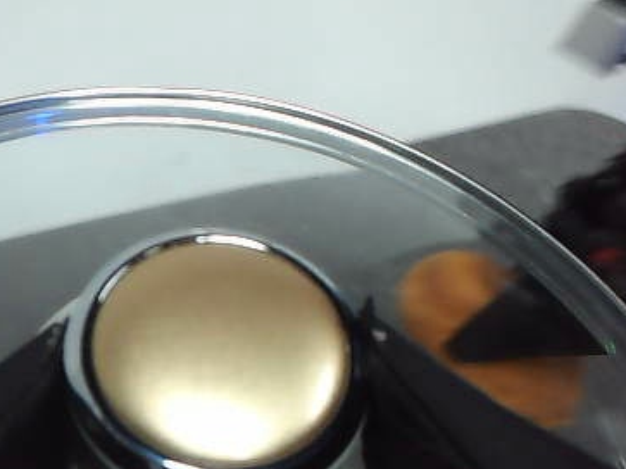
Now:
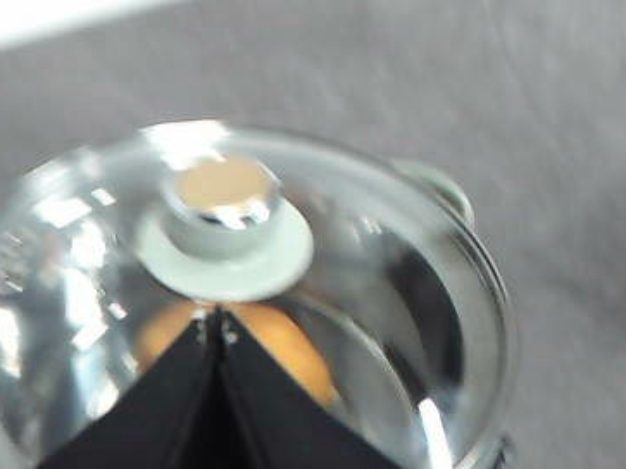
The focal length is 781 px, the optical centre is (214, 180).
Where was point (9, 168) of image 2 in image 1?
hidden
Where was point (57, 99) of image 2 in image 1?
hidden
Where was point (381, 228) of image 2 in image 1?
hidden
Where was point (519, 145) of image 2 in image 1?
hidden
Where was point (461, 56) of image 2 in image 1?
hidden
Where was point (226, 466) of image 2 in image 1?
on the gripper
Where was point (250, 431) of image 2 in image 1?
on the gripper
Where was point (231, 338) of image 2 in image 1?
on the gripper
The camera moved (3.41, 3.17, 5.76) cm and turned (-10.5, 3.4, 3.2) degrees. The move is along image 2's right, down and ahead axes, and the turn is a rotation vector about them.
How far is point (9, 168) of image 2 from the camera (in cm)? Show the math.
In image 1: hidden, so can't triangulate
Estimated depth ≈ 64.4 cm
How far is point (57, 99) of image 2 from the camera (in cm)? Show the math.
In image 1: hidden, so can't triangulate
Estimated depth ≈ 72.5 cm
